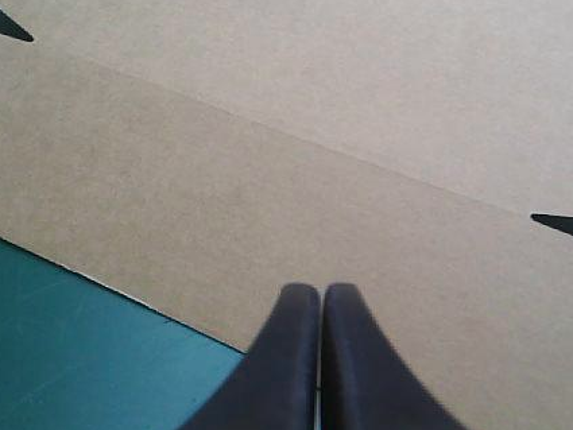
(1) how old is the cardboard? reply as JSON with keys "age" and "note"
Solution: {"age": null, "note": "can't tell the cardboard's age from a photo"}
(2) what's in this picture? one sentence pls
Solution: A close view of plain brown cardboard with a crease across it and dark pointed gaps at the left and right edges, above a teal surface, with two dark gripper fingers at the bottom.
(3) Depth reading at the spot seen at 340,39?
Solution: 335 mm
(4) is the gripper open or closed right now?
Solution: Closed, or very nearly so
